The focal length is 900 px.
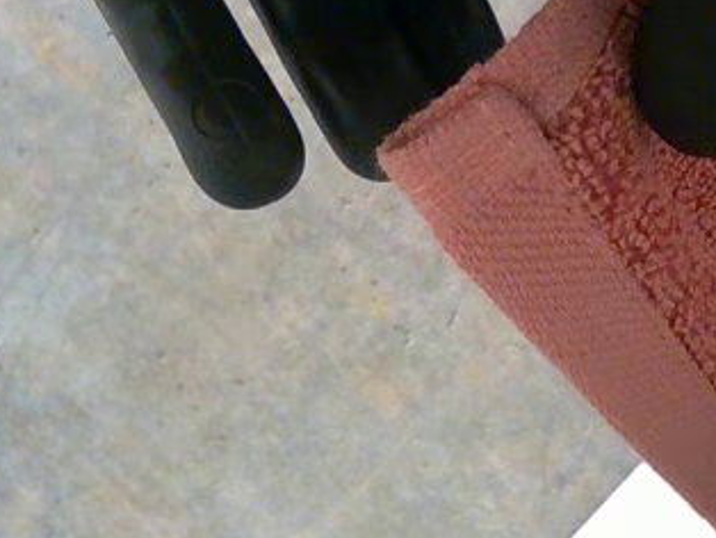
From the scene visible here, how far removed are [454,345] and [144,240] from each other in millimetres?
202

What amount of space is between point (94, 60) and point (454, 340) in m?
0.282

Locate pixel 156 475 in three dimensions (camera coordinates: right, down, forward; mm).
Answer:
(-121, 124, 582)

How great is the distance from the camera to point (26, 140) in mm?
570

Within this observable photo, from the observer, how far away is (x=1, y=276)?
1.892 feet

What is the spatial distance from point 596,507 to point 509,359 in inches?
4.34

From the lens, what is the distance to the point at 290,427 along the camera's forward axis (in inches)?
22.71

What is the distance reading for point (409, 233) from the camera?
0.566 meters

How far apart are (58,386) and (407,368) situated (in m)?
0.211

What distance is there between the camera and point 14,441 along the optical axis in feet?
1.915

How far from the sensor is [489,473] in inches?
22.62

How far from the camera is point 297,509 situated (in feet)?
1.905

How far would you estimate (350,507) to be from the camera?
579mm

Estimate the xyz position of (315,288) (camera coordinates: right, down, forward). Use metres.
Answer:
(-0.025, 0.011, 0.570)

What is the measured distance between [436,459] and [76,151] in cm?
29.3

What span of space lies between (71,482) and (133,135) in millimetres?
214

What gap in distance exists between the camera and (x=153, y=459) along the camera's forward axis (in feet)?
1.908

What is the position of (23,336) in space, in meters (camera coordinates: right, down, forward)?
(-0.199, 0.039, 0.579)
